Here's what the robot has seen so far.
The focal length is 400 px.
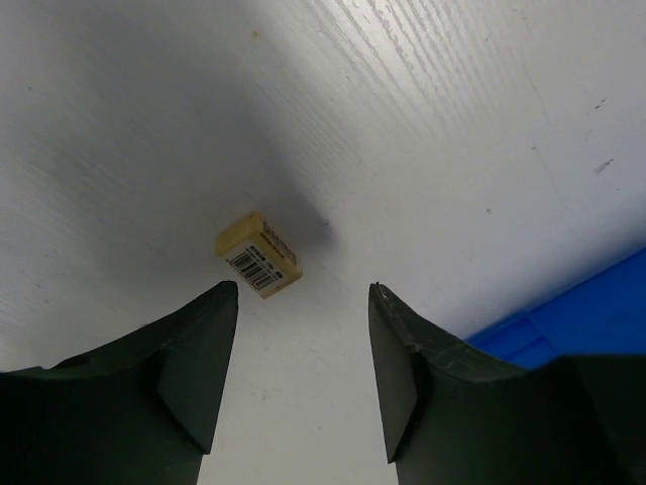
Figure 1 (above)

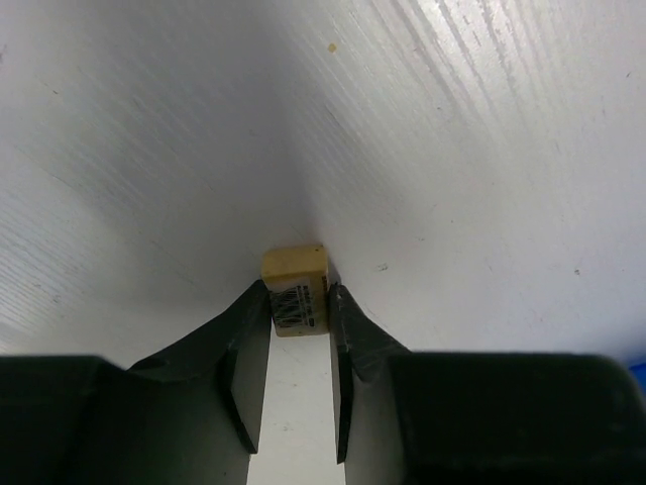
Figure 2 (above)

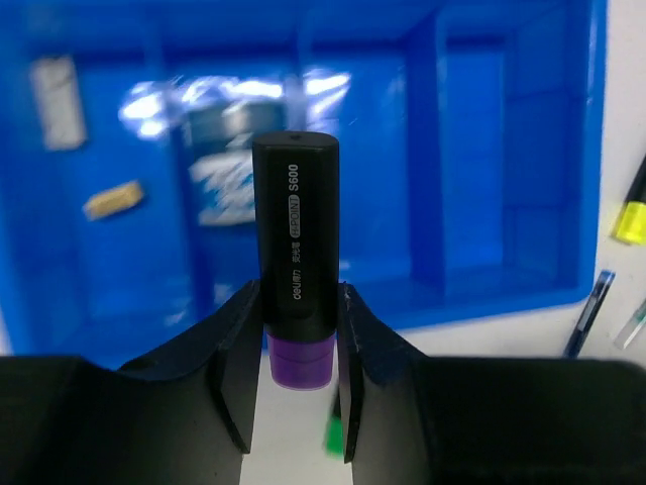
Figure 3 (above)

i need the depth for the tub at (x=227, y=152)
Close to 21.8 cm.
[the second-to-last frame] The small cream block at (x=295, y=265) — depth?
It's about 13.3 cm away.
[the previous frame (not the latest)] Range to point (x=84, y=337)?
It's roughly 16.7 cm from the lens.
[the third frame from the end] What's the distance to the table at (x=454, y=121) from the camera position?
Close to 15.3 cm.
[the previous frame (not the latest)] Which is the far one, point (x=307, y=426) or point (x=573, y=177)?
It would be point (x=307, y=426).
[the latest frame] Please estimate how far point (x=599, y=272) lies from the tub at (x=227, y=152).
Roughly 34.1 cm in a straight line.
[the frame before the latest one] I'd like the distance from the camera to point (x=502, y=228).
That's 13.7 cm.
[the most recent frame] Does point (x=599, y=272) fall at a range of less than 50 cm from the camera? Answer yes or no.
yes
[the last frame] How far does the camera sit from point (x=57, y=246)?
I'd say 25.1 cm.
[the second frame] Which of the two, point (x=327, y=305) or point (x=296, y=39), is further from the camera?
The more distant is point (x=327, y=305).
